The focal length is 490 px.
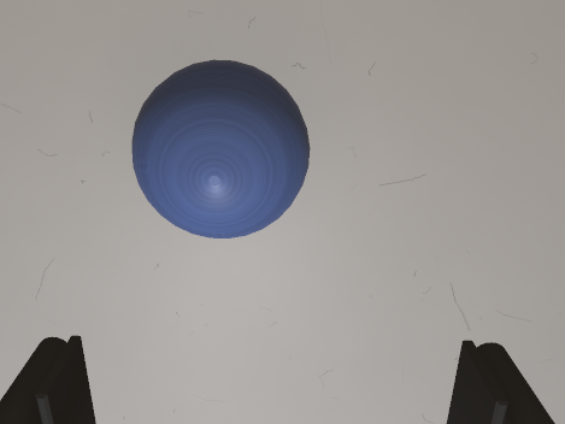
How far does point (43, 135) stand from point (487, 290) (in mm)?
227

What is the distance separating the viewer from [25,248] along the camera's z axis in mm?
237

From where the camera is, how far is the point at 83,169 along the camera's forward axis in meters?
0.222

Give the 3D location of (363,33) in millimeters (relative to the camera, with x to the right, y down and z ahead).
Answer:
(33, -74, 205)

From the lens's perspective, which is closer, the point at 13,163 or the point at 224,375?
the point at 13,163

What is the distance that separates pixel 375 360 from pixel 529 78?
15.9 cm

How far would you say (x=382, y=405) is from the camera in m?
0.285

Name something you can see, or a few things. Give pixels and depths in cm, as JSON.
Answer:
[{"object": "ball", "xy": [221, 149], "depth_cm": 15.4}]

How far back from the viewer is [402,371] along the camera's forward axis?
27.5 cm

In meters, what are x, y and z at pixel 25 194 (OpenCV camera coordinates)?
(-0.120, -0.008, 0.226)

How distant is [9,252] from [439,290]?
21.6 centimetres

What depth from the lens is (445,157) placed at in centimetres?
22.7

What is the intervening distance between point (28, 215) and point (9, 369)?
0.096 metres

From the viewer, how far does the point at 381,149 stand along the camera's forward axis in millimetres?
225

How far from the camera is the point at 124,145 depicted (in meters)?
0.219

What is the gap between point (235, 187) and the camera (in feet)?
0.521
